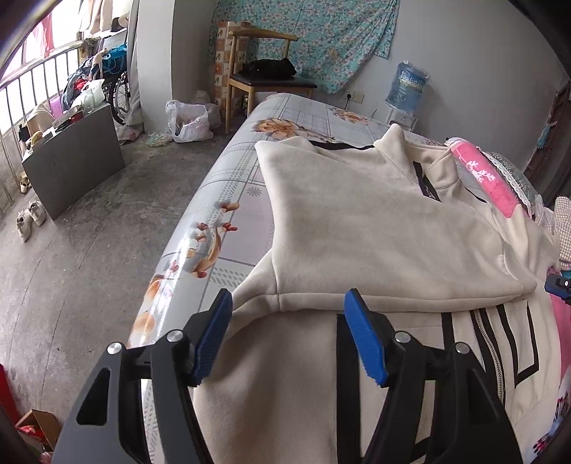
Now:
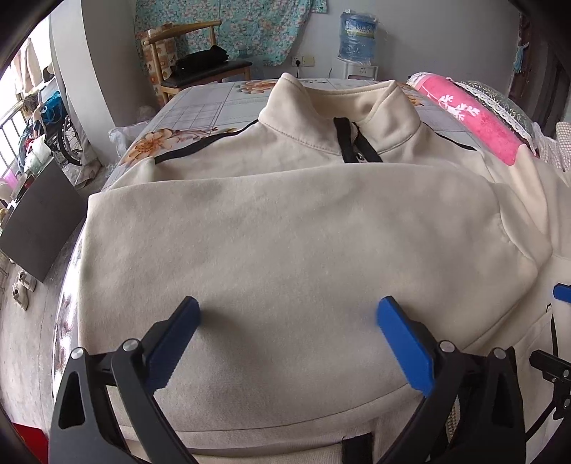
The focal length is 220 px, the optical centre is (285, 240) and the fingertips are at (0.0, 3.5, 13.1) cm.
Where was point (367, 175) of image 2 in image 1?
[440, 208]
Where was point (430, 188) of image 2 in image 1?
[468, 226]
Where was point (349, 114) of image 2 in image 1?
[419, 161]
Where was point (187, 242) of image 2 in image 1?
[357, 200]
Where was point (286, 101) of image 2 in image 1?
[396, 142]
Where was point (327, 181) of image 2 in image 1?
[423, 202]
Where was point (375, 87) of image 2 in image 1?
[436, 148]
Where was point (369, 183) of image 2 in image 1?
[440, 212]
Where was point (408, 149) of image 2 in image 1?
[449, 192]
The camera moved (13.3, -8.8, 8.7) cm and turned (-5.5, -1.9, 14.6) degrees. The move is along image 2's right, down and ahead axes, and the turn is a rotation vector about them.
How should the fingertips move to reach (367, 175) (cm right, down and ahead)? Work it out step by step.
In image 1: (440, 208)
Lens distortion: too large to triangulate
Depth ~ 15.1 cm
Right of the camera ~ 6.1 cm
Down from the camera ~ -4.9 cm
Offset = (right, down, depth) - fingertips = (6.1, -4.9, 15.1) - (0.0, 3.5, 13.1) = (6.1, -8.4, 2.0) cm
If I closed now, would that point be between the fingertips? no
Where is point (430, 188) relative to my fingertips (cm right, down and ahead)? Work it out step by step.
In image 1: (468, 226)
Lens distortion: too large to triangulate
Depth ~ 14.4 cm
Right of the camera ~ 11.5 cm
Down from the camera ~ -4.2 cm
Offset = (right, down, depth) - fingertips = (11.5, -4.2, 14.4) - (0.0, 3.5, 13.1) = (11.5, -7.7, 1.3) cm
If I closed now, would that point be between the fingertips? no
